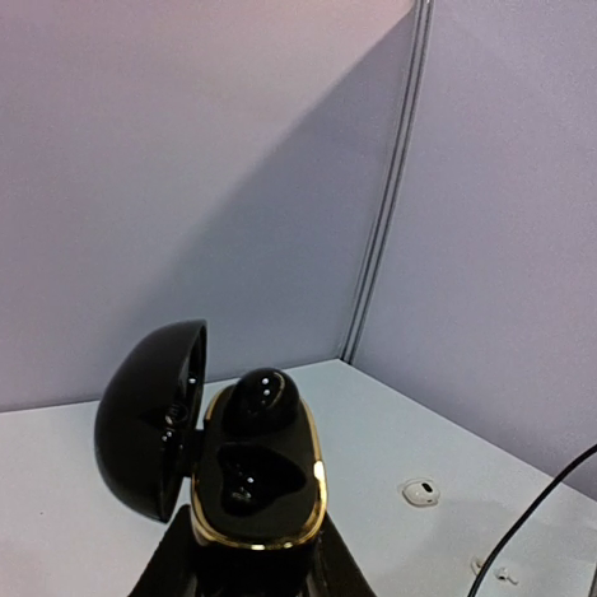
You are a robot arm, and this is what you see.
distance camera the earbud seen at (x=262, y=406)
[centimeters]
about 7.5 centimeters
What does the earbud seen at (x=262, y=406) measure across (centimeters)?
about 1.4 centimeters
